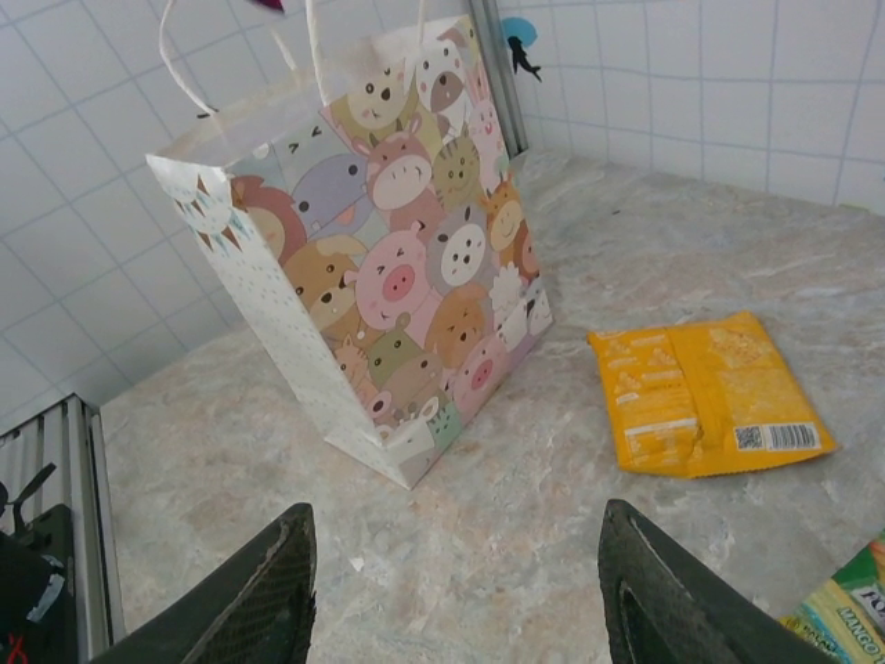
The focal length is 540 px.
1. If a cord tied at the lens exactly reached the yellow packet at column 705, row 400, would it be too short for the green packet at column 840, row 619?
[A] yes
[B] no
B
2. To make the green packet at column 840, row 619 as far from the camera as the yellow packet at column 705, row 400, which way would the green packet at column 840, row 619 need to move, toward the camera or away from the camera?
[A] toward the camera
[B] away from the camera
B
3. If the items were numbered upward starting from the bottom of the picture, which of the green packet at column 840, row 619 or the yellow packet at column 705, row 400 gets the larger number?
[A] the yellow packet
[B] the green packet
A
